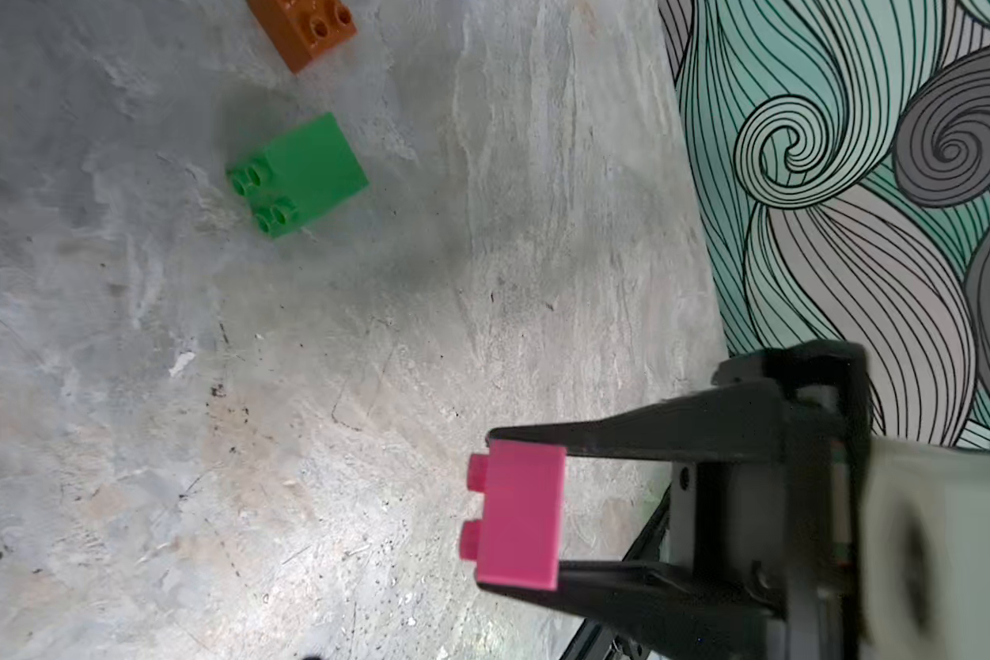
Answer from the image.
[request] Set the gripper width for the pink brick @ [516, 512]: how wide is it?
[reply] 2.0 centimeters
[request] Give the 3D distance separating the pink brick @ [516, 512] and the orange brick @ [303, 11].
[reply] 23.7 centimeters
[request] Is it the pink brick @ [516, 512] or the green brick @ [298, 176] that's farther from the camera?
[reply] the green brick
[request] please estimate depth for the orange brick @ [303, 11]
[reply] 24.3 centimeters
